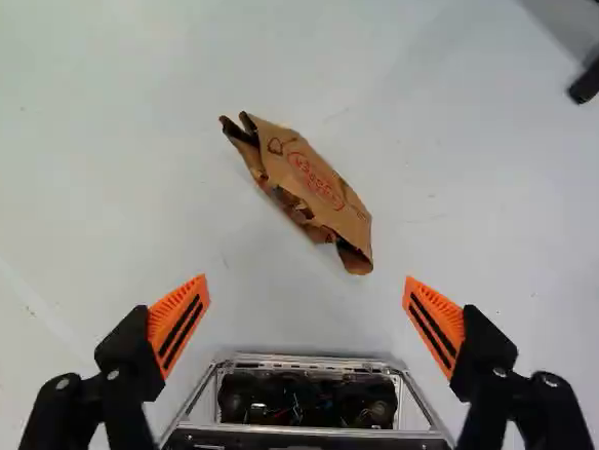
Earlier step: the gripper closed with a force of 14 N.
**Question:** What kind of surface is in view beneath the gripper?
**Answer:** A plain, pale flat surface

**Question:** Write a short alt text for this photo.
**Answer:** A gripper with orange fingertips faces a crumpled brown paper item on a pale surface.

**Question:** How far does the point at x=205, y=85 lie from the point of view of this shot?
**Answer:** 0.767 m.

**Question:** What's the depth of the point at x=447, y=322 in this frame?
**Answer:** 0.125 m.

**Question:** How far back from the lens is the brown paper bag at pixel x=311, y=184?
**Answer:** 0.515 m.

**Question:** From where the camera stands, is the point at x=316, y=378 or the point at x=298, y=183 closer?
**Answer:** The point at x=298, y=183.

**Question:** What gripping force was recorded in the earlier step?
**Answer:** The recorded gripping force was 14 N.

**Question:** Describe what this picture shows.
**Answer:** A crumpled brown paper bag with red printing lies on a pale surface, with two orange-tipped gripper fingers and a frame holding dark parts at the bottom of the view.

